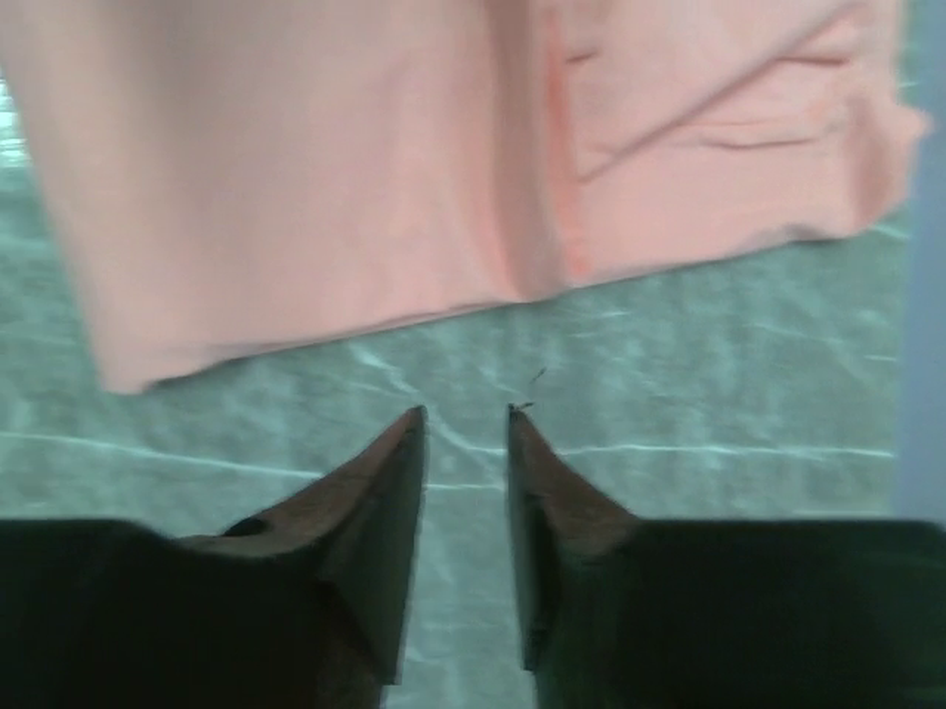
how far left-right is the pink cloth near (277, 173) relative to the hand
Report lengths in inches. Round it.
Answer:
3 in to the left
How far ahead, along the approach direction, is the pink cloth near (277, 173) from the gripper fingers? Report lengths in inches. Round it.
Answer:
5 in
